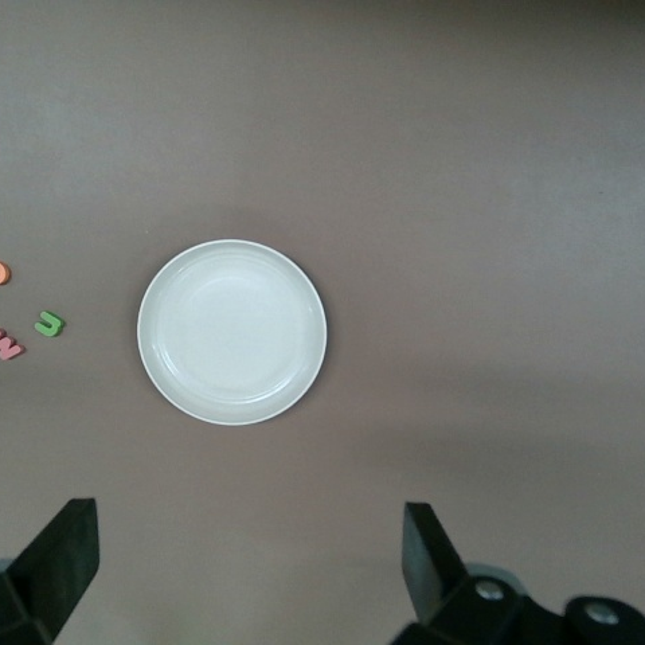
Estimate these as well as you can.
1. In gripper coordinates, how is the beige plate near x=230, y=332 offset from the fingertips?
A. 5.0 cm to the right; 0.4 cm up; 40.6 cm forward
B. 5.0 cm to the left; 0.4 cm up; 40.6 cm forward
B
